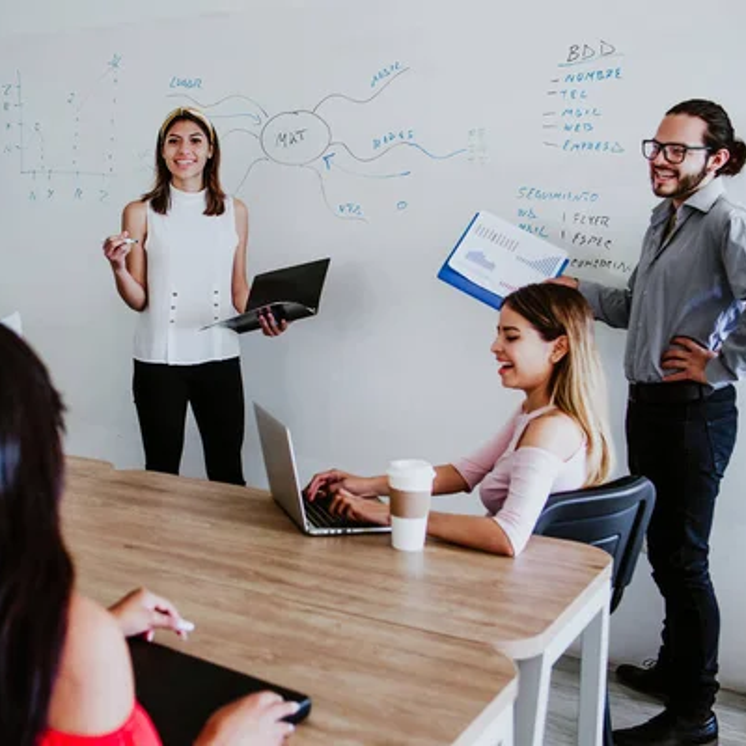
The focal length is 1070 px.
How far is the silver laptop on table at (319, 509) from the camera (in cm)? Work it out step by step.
Edge pixels: (254, 403), (386, 533)
Real span: about 32.8 cm
Span in the image = sqrt((386 - 254)^2 + (533 - 403)^2) = 185 px
Depth = focal length * real span / span in the image = 1070 * 32.8 / 185 = 189.7 cm
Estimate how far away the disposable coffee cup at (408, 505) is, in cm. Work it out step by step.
Edge pixels: (411, 459), (411, 552)
Real span: about 15.2 cm
Span in the image = 552 - 459 = 93 px
Depth = focal length * real span / span in the image = 1070 * 15.2 / 93 = 174.9 cm
